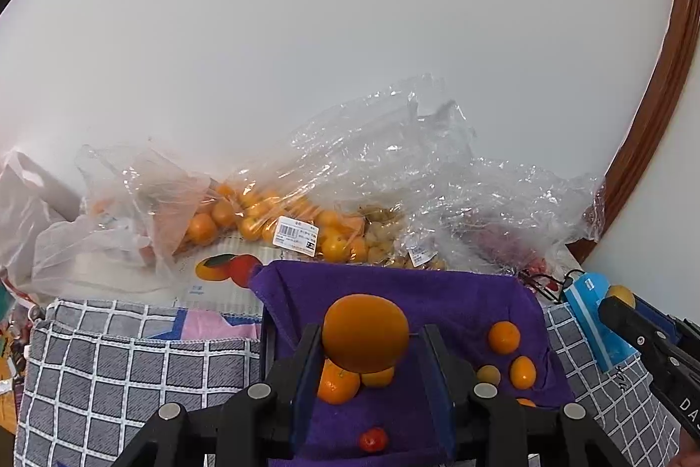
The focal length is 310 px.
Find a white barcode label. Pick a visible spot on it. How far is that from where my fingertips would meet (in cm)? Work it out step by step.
Where the fingertips would meet: at (369, 335), depth: about 13.1 cm
White barcode label: at (297, 235), depth: about 35.9 cm
Forward = object depth - fingertip depth = 35.9 - 13.1 = 22.8 cm
Right of the fingertips: about -8.7 cm
Down from the fingertips: about -5.8 cm
Straight-line distance = sqrt(forward^2 + right^2 + down^2) = sqrt(22.8^2 + (-8.7)^2 + (-5.8)^2) = 25.1 cm
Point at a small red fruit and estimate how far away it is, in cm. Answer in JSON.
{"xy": [371, 440], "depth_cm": 21.8}
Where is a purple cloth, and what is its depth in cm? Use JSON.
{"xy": [297, 292], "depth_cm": 31.3}
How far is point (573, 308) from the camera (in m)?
0.408
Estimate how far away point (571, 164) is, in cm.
49.0
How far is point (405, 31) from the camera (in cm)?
30.1
